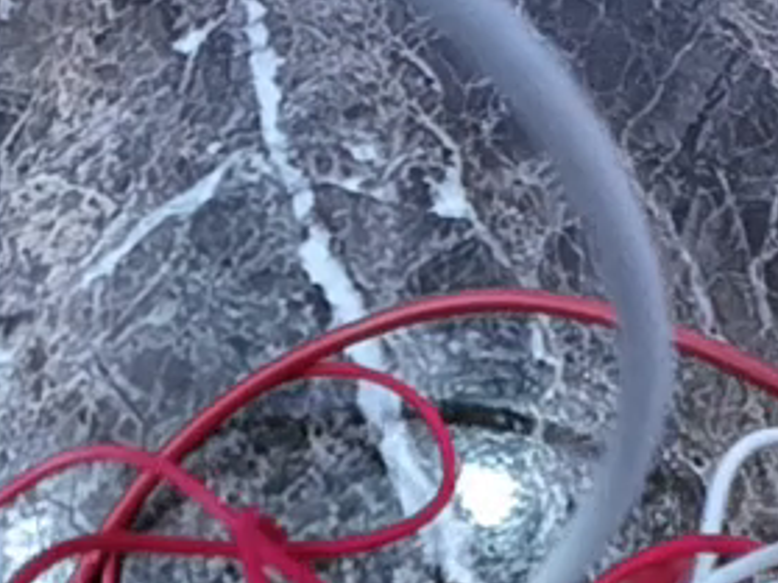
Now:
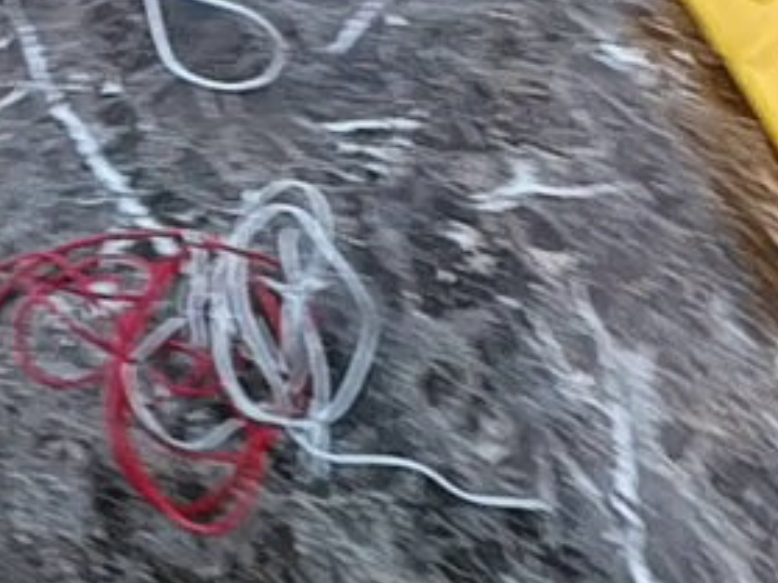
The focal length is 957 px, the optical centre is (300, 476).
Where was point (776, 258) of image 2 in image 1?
out of view
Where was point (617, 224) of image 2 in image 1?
out of view
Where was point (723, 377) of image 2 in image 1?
out of view
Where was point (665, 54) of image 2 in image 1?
out of view
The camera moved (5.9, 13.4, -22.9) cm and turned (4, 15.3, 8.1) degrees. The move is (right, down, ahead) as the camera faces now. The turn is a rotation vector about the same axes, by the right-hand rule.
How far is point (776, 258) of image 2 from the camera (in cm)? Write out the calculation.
In image 1: out of view, so can't triangulate
Estimated depth ≈ 35.6 cm
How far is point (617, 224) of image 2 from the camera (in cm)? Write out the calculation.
In image 1: out of view, so can't triangulate
Estimated depth ≈ 35.9 cm
